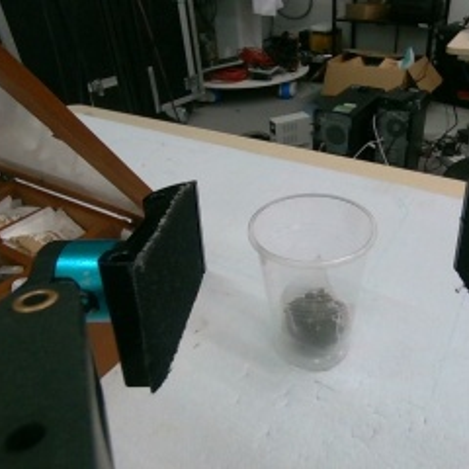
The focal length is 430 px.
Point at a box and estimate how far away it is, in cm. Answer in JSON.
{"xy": [364, 69], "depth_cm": 249.5}
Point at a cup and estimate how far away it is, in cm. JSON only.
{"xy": [313, 231], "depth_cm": 26.2}
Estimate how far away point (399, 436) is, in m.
0.23
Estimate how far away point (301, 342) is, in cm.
24.9
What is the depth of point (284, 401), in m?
0.25
